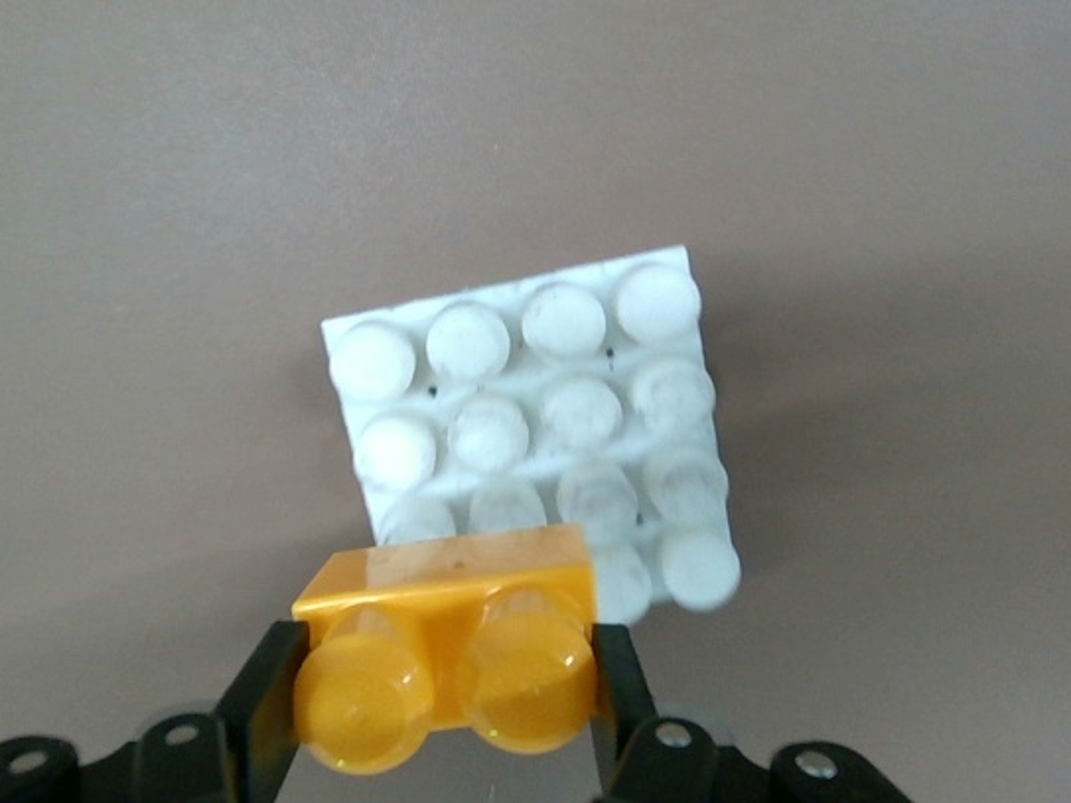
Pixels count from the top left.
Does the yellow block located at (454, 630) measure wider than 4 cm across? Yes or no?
yes

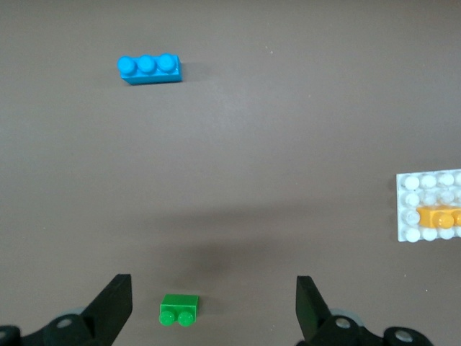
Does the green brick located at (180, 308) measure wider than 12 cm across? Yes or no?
no

